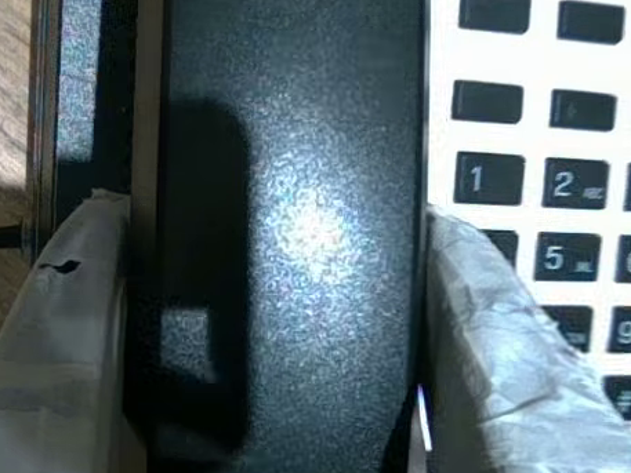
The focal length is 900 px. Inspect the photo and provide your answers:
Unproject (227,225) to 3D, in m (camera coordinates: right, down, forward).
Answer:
(-0.010, -0.001, 0.097)

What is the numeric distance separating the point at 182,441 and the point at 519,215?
0.11m

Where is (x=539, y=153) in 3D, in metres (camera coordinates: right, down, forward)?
(0.043, -0.016, 0.187)

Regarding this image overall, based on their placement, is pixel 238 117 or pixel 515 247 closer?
pixel 238 117

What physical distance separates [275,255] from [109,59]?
0.186 ft

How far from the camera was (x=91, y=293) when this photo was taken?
0.09 metres

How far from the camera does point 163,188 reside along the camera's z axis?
0.316ft

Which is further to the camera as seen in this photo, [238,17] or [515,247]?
[515,247]

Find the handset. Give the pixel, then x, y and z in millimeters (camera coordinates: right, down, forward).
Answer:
(287,181), at (-3, -6, 99)

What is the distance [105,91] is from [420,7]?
51 millimetres

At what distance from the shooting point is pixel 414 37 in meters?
0.10

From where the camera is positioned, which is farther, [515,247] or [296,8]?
[515,247]

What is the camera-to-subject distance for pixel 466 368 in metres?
0.09

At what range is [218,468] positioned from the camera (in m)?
0.10

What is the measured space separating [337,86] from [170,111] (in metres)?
0.02

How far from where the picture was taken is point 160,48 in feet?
0.32

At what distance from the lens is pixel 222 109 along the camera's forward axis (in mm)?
98

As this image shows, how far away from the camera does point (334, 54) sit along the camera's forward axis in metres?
0.10
